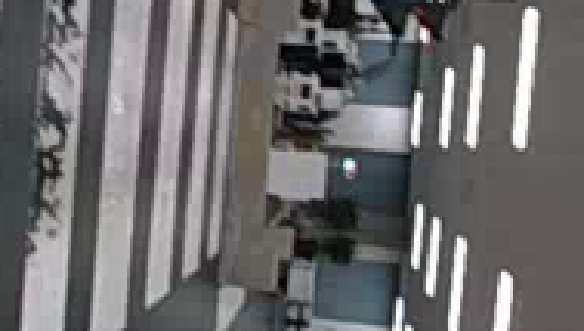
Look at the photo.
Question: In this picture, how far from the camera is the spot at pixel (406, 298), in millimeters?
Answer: approx. 13668mm

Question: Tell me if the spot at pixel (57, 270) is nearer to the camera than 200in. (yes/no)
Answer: yes

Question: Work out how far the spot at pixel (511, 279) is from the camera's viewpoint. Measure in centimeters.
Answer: approx. 634.9cm

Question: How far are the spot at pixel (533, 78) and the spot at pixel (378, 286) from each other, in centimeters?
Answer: approx. 906.2cm

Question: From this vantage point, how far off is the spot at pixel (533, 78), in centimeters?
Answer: approx. 627.1cm

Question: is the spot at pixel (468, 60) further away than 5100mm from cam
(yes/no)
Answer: yes

